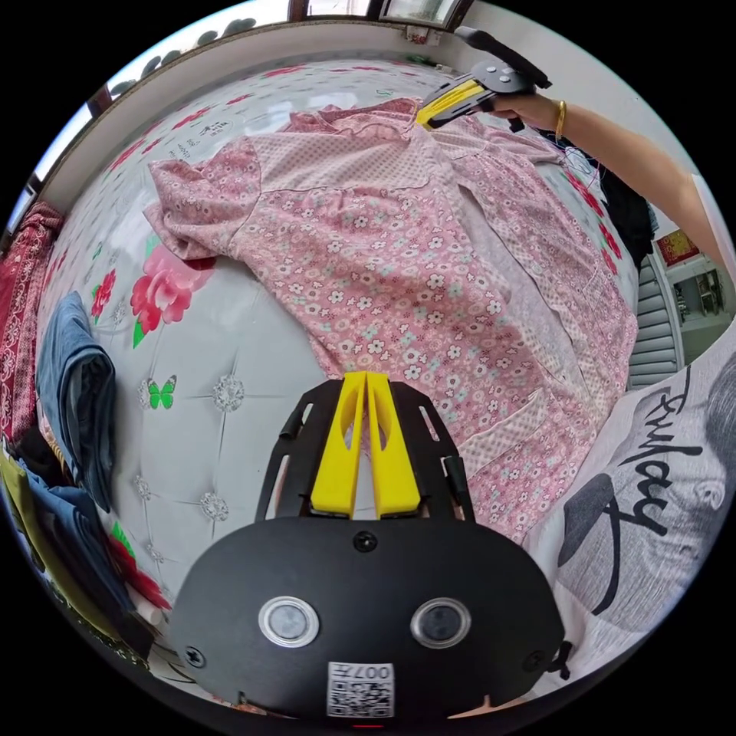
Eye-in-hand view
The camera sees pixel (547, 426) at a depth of 19 centimetres.
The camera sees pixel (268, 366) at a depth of 16 centimetres.
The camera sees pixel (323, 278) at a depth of 16 centimetres.
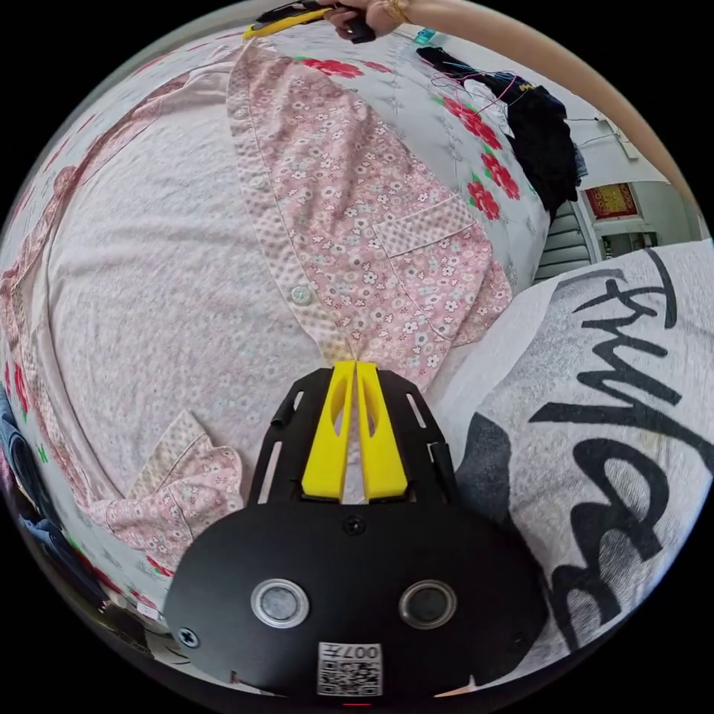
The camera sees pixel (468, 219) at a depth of 18 centimetres.
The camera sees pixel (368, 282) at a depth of 16 centimetres.
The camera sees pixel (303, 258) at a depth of 14 centimetres.
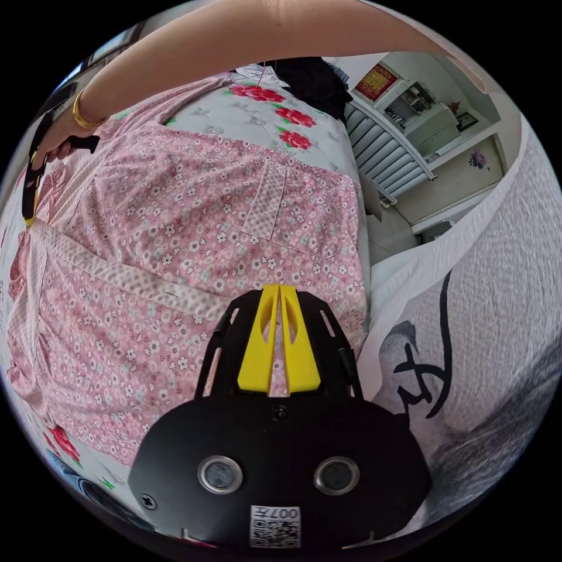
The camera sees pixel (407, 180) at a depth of 109 centimetres.
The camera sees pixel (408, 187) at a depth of 114 centimetres.
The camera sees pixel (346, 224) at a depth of 23 centimetres.
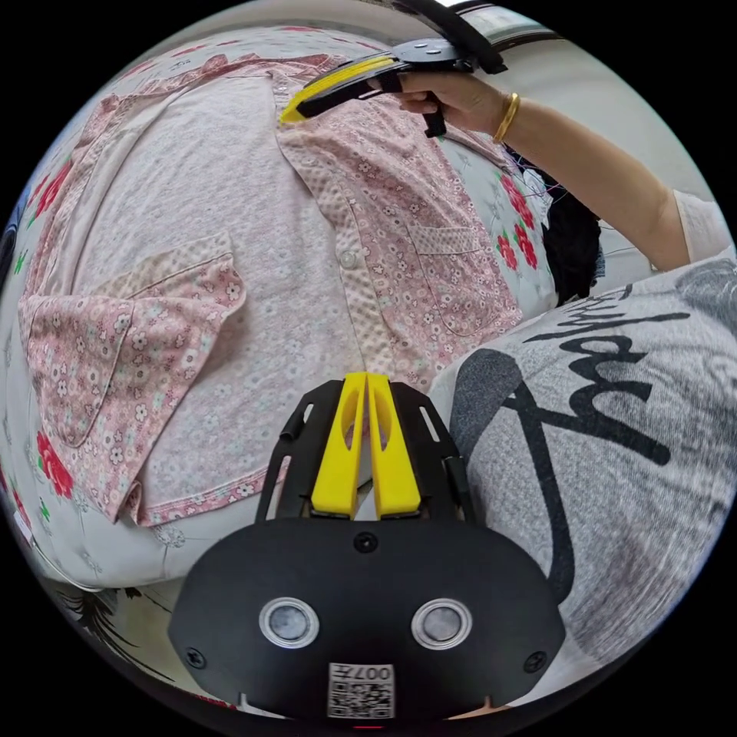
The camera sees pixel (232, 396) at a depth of 13 centimetres.
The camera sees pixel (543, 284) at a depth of 41 centimetres.
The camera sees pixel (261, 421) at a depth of 14 centimetres.
